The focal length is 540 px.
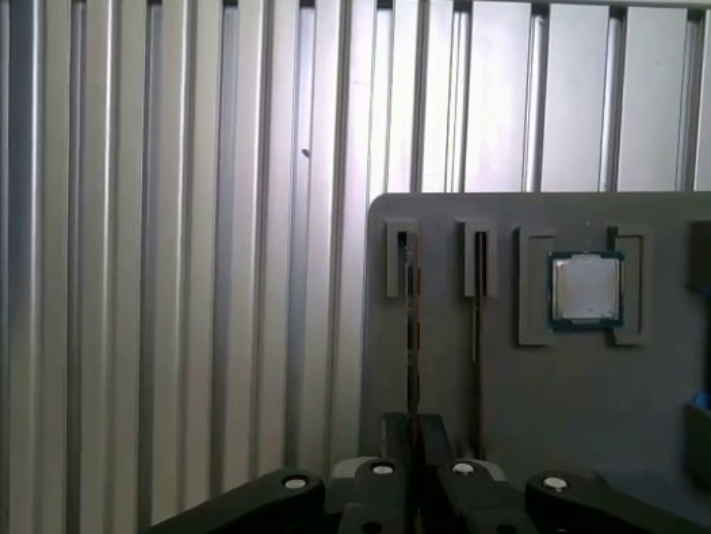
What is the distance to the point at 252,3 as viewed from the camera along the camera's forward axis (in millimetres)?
272

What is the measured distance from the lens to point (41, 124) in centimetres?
28.2

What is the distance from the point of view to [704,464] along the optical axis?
0.811 feet

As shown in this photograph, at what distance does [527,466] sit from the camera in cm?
27.1

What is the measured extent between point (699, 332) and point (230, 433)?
24.7cm

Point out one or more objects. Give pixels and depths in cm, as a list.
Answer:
- ram [412, 339]: 26.9 cm

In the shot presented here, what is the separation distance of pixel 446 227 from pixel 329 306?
0.073m

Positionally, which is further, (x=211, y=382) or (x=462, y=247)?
(x=211, y=382)

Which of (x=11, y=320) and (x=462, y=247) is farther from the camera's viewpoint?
(x=11, y=320)

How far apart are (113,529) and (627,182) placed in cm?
32.9

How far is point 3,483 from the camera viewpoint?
299 millimetres

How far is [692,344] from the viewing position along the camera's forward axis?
0.861ft

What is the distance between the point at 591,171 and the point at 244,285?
7.39 inches

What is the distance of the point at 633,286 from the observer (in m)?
0.254

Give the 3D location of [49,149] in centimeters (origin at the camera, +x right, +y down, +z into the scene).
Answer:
(-16.0, -6.1, 28.3)

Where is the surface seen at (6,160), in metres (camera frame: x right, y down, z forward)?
(-0.184, -0.056, 0.284)

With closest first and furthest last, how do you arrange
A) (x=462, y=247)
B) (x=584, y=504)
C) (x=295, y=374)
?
1. (x=584, y=504)
2. (x=462, y=247)
3. (x=295, y=374)

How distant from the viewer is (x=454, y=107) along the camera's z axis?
0.270 m
